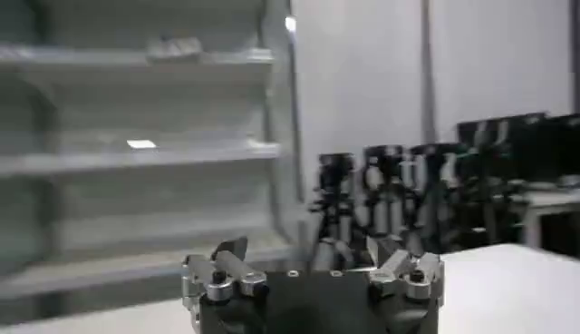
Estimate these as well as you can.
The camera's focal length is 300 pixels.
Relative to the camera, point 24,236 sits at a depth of 1.054 meters.
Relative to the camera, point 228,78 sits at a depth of 1.281 meters.
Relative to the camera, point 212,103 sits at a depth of 1.409 meters.
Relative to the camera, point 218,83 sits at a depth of 1.365 meters.
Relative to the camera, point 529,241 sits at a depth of 1.410 meters.
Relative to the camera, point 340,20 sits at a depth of 1.730 meters.
